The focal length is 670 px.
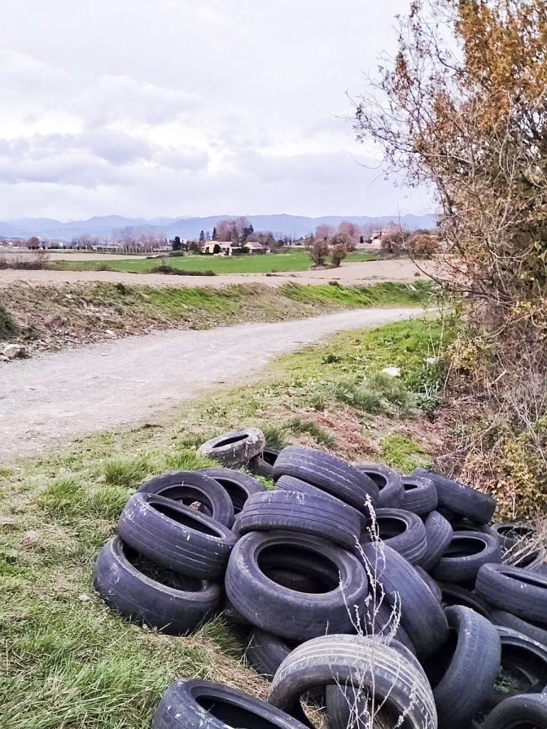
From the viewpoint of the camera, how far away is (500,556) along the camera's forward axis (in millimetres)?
7016

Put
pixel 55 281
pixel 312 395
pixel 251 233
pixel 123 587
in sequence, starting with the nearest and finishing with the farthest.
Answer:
pixel 123 587 → pixel 312 395 → pixel 55 281 → pixel 251 233

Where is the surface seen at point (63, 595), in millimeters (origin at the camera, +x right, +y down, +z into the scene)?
(-1557, 1711, 4830)

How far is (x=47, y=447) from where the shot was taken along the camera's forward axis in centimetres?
836

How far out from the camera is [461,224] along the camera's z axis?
11866 mm

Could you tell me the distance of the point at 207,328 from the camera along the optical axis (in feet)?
77.4

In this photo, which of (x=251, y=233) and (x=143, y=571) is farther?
(x=251, y=233)

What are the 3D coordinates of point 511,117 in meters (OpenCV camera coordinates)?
(3.88, -4.01, 11.34)

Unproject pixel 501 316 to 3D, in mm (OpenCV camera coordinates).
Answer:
(3916, -806, 11676)

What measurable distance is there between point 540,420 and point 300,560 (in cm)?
518

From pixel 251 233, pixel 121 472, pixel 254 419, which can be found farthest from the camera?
pixel 251 233

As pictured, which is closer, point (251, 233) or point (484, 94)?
point (484, 94)

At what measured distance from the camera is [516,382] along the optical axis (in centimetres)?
1058

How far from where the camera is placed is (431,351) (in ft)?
55.4

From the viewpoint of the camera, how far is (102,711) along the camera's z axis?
12.0 feet

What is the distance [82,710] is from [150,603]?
1.25 m

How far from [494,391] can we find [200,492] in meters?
6.69

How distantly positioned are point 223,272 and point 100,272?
1365cm

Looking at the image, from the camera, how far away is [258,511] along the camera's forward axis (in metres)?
5.32

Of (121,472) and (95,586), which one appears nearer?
(95,586)

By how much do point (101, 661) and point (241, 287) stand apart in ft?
89.8

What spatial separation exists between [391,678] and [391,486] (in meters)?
3.29

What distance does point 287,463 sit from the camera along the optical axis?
6.14m
